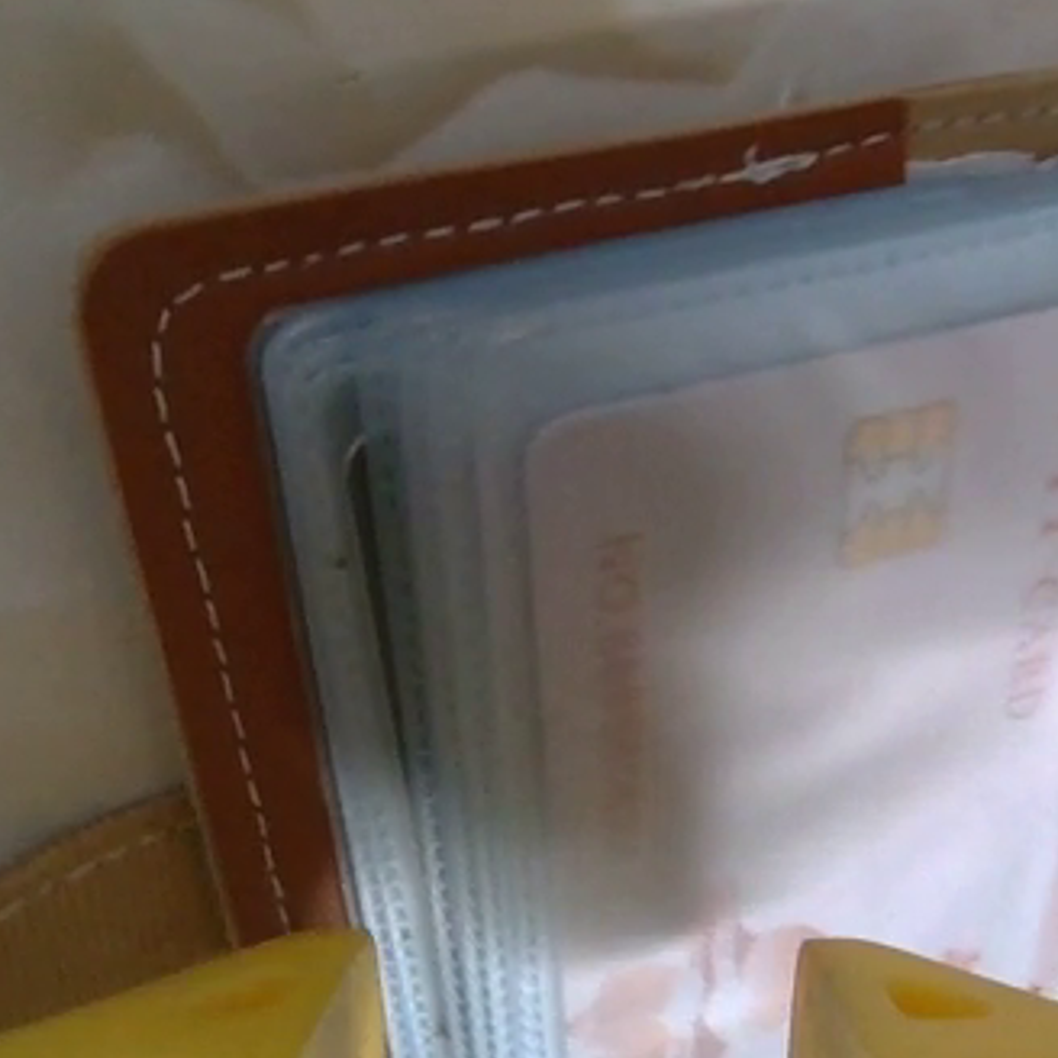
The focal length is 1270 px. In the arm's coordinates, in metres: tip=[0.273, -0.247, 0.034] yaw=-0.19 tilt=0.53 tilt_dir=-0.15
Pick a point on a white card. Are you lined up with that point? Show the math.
White card: at (840, 585)
Where the gripper would land: (573, 976)
Offset right in the picture ≈ 0.020 m
Offset up in the picture ≈ 0.029 m
Picture right, in the arm's axes = (cos(yaw), sin(yaw)) = (cos(-0.19), sin(-0.19)) = (0.982, -0.189)
Picture up, in the arm's axes = (-sin(yaw), cos(yaw)) = (0.189, 0.982)
Move = offset right * picture right + offset up * picture up = 0.020 * (0.982, -0.189) + 0.029 * (0.189, 0.982) = (0.025, 0.025) m
Target = tip + move = (0.273, -0.247) + (0.025, 0.025) = (0.298, -0.222) m
Length of the move = sqrt(0.025^2 + 0.025^2) = 0.035 m
Lined up (within 0.02 m)? 0.035 >= 0.02, so no
